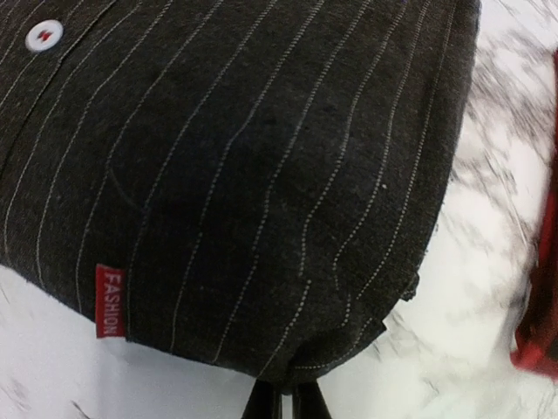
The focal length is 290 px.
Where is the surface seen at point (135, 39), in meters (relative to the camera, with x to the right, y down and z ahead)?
(-0.055, -0.065, 0.086)

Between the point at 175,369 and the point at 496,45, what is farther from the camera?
the point at 496,45

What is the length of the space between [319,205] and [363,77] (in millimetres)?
50

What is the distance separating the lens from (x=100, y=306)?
0.078m

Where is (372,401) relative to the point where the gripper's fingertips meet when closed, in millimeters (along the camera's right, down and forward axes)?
(35, 23, 8)

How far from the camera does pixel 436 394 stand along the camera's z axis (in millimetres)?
106

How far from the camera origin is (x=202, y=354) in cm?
8.5

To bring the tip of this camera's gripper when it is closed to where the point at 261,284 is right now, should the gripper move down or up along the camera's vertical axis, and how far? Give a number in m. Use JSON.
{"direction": "up", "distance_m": 0.033}

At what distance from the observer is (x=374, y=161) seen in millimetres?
93

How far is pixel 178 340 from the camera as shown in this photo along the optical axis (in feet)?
0.274

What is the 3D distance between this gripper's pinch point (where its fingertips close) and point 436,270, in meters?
0.069

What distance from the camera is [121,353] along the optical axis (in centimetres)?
8.8

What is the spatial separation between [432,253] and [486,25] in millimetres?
139

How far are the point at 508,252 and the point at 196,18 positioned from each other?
0.169 m

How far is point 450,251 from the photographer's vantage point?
108 mm

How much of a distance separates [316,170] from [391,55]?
5.8 cm

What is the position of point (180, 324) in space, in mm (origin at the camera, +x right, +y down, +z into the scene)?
(-32, 33, 83)

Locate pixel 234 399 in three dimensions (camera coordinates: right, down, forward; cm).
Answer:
(-1.8, 6.8, 9.3)

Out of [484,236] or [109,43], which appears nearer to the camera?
[109,43]

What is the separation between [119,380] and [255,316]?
0.207 feet

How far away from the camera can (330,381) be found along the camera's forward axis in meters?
0.099

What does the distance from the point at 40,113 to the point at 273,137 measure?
0.302 feet

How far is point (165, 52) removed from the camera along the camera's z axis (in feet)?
0.287

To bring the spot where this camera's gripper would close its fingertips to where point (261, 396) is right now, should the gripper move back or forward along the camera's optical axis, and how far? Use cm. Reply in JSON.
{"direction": "back", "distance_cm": 2.7}
